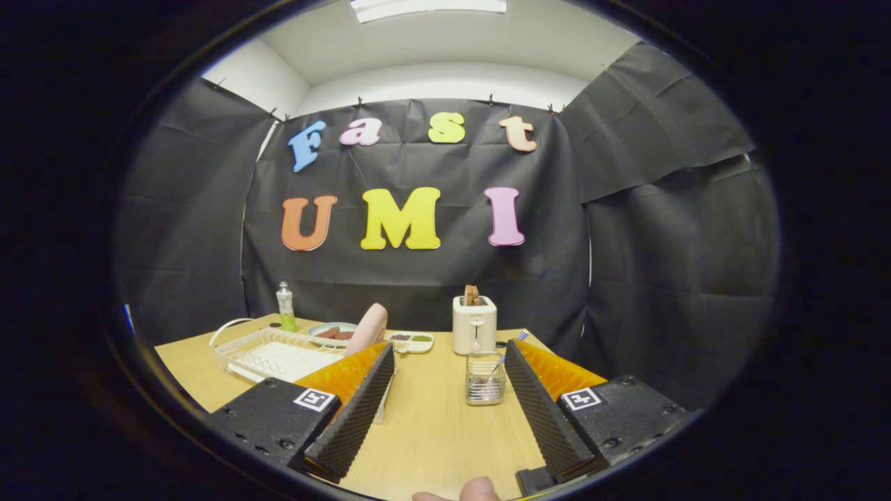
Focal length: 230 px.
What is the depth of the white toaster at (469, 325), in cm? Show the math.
Physical size ≈ 12.0 cm
Edges: (452, 325), (495, 325)
Size in pixels = 495 - 452 = 43 px
Depth = focal length · physical size / size in pixels = 230 · 12.0 / 43 = 64.2 cm
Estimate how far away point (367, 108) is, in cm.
96.5
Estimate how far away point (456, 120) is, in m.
1.014
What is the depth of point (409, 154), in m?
0.971
